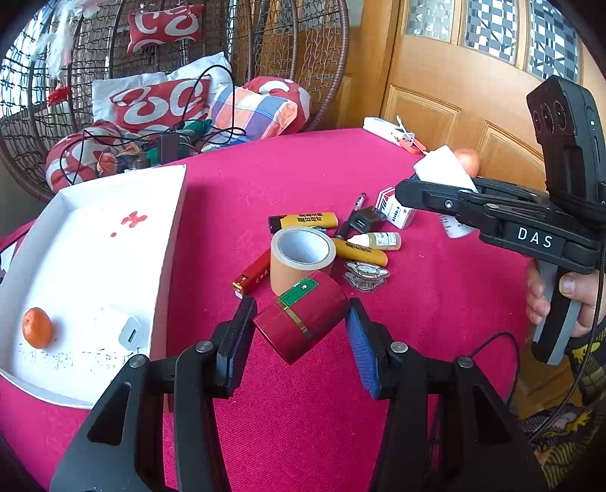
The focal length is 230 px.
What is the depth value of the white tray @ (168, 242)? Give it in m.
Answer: Estimated at 0.185 meters.
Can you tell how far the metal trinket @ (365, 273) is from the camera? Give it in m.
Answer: The camera is 0.213 meters from the metal trinket @ (365, 273).
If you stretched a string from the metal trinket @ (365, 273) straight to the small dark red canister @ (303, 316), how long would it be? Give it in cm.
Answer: That's roughly 12.9 centimeters.
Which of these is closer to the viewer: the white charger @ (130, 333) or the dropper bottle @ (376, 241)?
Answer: The white charger.
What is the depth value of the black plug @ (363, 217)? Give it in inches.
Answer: 10.2 inches or so.
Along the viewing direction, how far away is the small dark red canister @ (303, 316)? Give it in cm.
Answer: About 9.9 centimeters from the camera.
